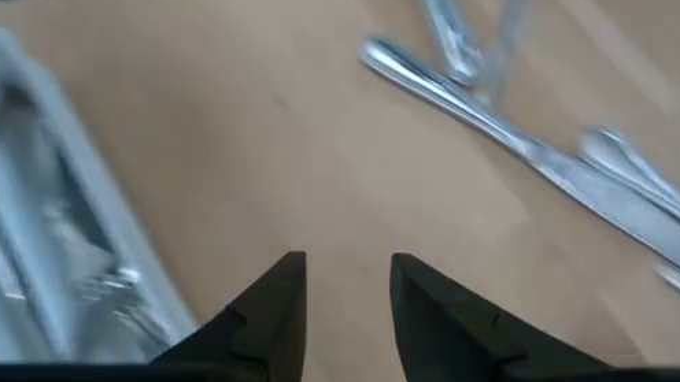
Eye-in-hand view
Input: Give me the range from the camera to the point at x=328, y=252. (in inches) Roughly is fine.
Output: The camera sees the point at x=328, y=252 at a depth of 10 inches.
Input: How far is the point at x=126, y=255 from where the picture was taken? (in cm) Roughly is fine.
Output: Relative to the camera, the point at x=126, y=255 sits at a depth of 21 centimeters.
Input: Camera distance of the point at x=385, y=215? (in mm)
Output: The range from the camera to the point at x=385, y=215 is 250 millimeters.
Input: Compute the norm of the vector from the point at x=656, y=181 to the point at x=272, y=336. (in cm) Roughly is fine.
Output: The point at x=656, y=181 and the point at x=272, y=336 are 24 centimeters apart.
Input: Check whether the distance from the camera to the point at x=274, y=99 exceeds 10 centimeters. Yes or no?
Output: Yes.
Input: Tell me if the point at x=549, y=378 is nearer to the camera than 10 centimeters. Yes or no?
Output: Yes.
